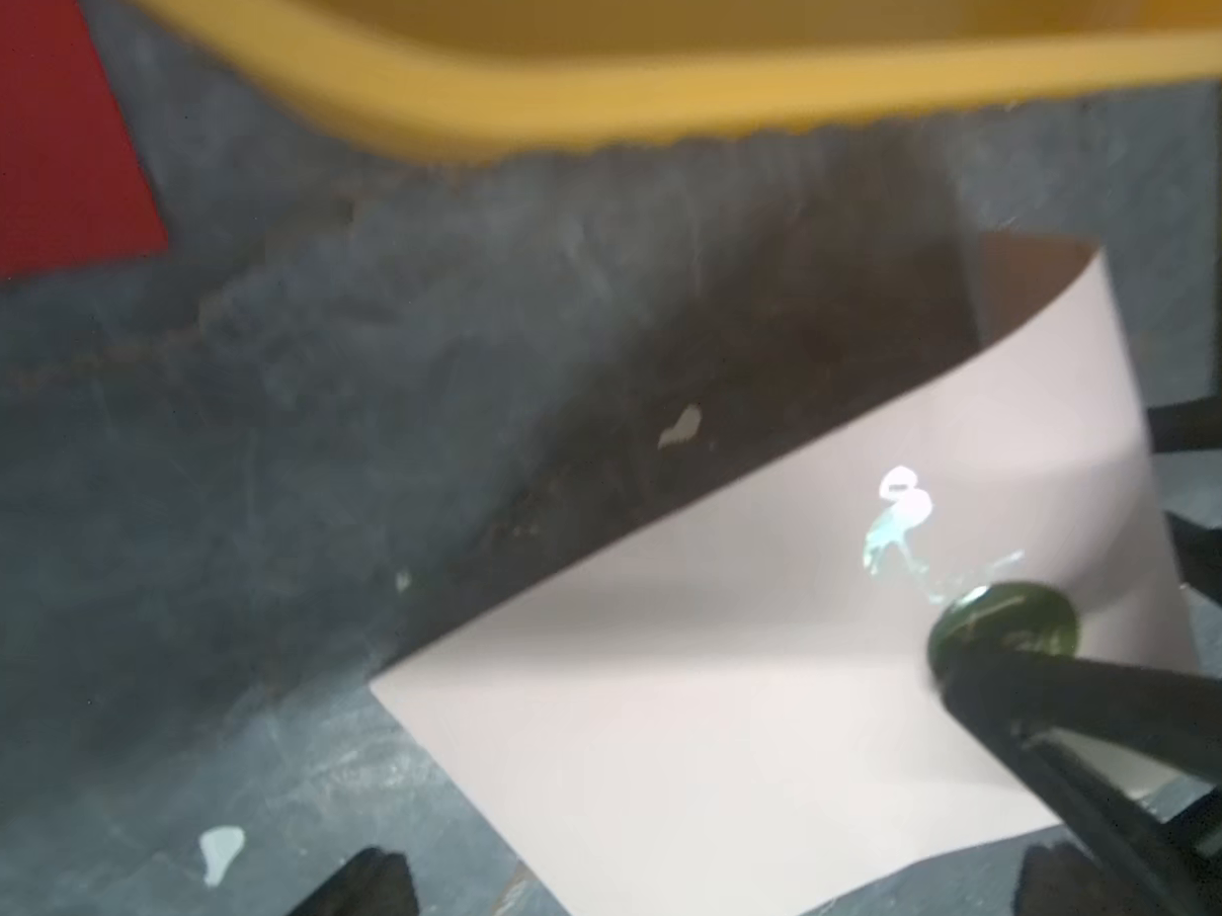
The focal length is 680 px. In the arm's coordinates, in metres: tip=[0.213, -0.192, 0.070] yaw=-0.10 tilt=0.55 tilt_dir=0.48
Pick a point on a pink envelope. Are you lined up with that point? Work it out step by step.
Pink envelope: at (691, 739)
Where the gripper would land: (610, 725)
Error right in the picture: about 0.016 m
Error up in the picture: about -0.005 m
Picture right, in the arm's axes = (cos(yaw), sin(yaw)) = (cos(-0.10), sin(-0.10)) = (0.995, -0.100)
Picture up, in the arm's axes = (-sin(yaw), cos(yaw)) = (0.100, 0.995)
Move = error right * picture right + error up * picture up = 0.016 * (0.995, -0.100) + (-0.005) * (0.100, 0.995) = (0.015, -0.007) m
New position = tip + move = (0.213, -0.192) + (0.015, -0.007) = (0.228, -0.199) m
Length of the move = sqrt(0.015^2 + (-0.007)^2) = 0.017 m
Lined up (within 0.02 m)? 0.017 < 0.02, so yes
